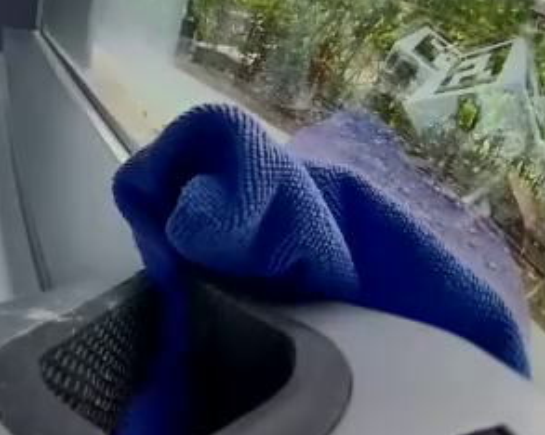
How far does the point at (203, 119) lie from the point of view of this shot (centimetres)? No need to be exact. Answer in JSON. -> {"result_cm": 8}
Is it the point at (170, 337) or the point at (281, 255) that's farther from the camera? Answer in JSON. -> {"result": "point at (170, 337)"}
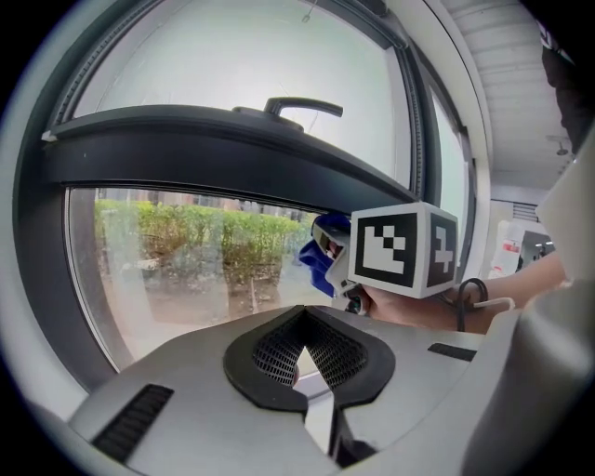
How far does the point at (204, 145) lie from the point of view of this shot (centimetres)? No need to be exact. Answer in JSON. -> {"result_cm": 13}
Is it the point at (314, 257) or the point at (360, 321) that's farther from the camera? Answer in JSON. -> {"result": "point at (314, 257)"}
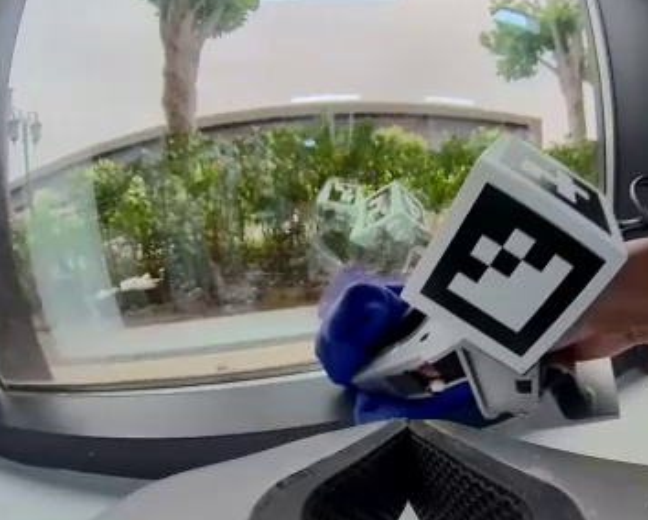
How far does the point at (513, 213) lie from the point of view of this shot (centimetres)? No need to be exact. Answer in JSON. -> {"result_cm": 7}
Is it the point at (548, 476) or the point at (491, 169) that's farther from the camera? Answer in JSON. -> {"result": "point at (491, 169)"}
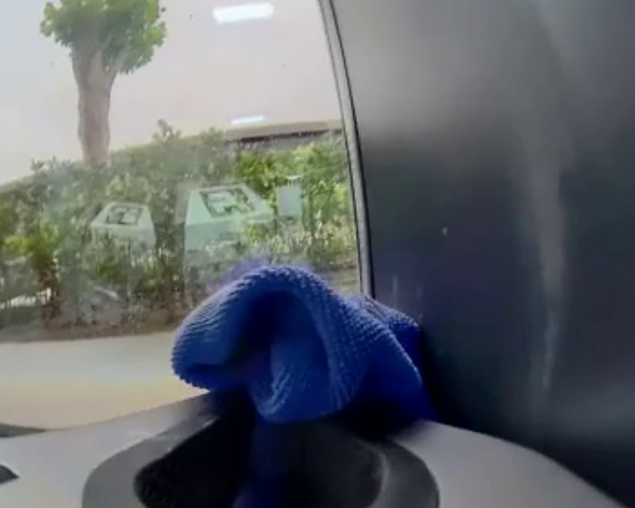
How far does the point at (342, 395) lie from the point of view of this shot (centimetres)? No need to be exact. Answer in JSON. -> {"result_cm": 8}
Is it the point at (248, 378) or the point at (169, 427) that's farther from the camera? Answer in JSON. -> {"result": "point at (248, 378)"}
